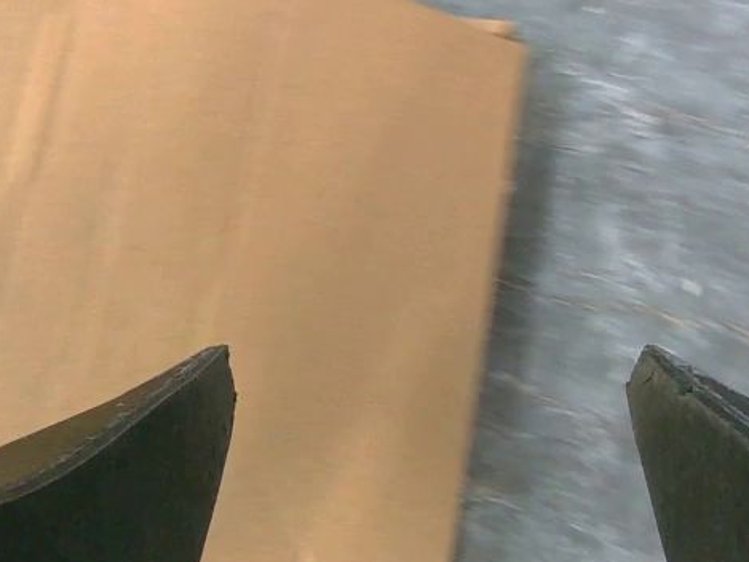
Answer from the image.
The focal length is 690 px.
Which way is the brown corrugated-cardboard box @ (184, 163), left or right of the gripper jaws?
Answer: Left, no doubt.
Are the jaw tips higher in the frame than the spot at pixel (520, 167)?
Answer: No.
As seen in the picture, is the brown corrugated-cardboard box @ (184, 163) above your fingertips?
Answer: Yes.
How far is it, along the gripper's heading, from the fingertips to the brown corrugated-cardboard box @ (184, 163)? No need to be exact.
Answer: Around 60 mm to go.
